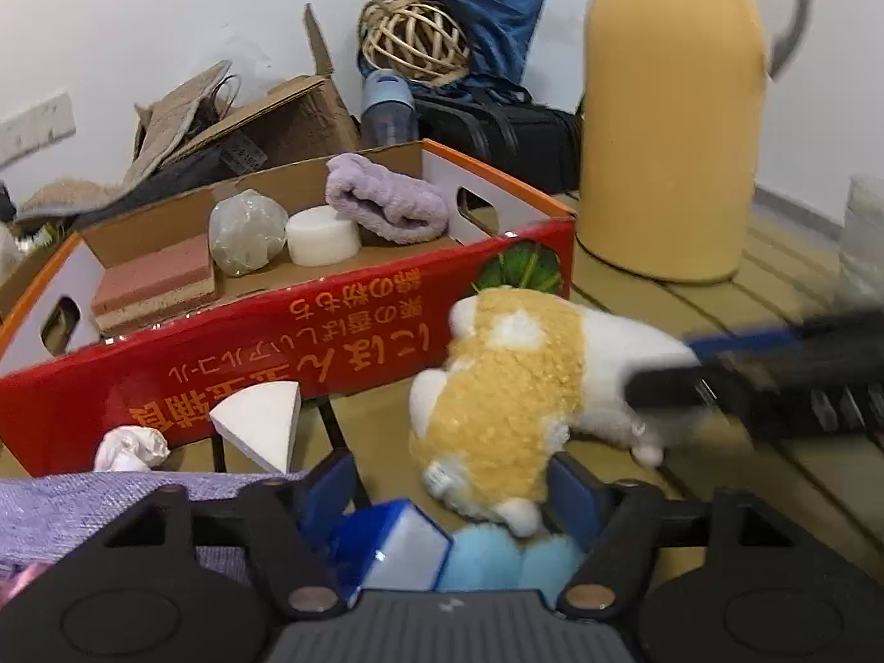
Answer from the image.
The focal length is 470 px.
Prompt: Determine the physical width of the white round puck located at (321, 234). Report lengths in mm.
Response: 56 millimetres

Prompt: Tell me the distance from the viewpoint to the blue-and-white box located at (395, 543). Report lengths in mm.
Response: 109 millimetres

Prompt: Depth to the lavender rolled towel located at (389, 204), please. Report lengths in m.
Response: 0.342 metres

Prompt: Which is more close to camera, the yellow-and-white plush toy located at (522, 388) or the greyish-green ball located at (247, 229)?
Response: the yellow-and-white plush toy

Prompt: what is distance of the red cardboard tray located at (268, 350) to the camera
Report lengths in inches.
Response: 7.8 inches

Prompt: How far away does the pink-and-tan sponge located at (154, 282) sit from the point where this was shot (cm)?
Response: 28.9 centimetres

